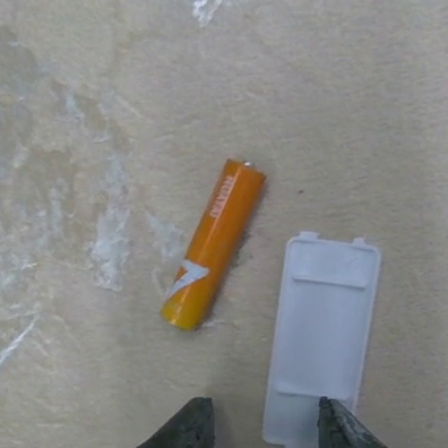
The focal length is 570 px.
Operator: Can you measure the table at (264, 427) to the whitish cover plate at (323, 344) (cm)? Return JSON.
Robot: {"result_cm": 2.8}
Operator: Need the orange cylinder's length. I need it in cm. Return JSON.
Robot: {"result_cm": 4.3}
Operator: how wide the orange cylinder is (cm)? Return JSON.
Robot: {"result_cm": 1.1}
